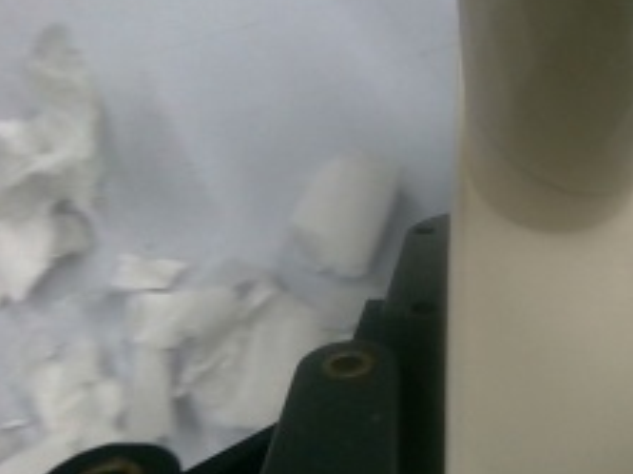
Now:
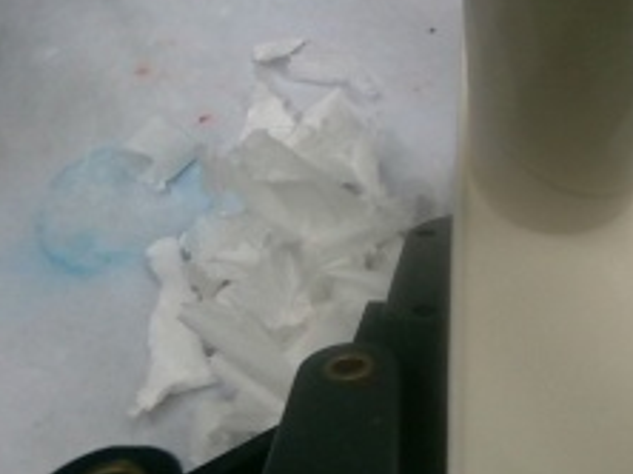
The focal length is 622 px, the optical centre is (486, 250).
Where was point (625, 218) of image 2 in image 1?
moved
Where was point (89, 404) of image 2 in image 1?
out of view
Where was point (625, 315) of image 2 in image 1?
moved
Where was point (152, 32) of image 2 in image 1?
out of view
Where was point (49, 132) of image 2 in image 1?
out of view
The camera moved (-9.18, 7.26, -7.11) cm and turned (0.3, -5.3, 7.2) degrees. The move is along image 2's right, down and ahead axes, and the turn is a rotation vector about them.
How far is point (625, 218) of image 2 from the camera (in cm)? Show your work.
Match in image 1: it moved, so can't triangulate
Depth: about 9.0 cm
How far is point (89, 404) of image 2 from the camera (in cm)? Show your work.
Match in image 1: out of view, so can't triangulate
Depth: about 14.6 cm
